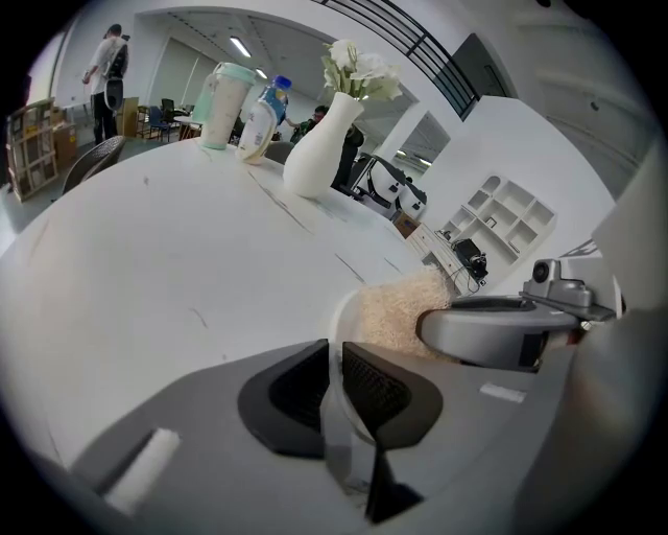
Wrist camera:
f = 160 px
### how far between point column 447, row 321 and point column 328, row 120
[inches]
12.7 inches.

### Estimate depth: point column 446, row 196. [inches]
80.9 inches.

### How much distance separates the camera from point column 397, row 307, in inches?
3.9 inches.

### what depth is point column 447, row 321 at
[inches]
3.1 inches.

### Please report the distance between the lens and point column 325, row 262. [inches]
7.3 inches.

### How far back from the lens is point column 433, row 326, in inches?
3.4 inches.

### Tell me the distance from the viewpoint to point column 328, row 120. [inches]
8.5 inches.

### Camera distance of point column 191, row 306, in inches?
3.1 inches.

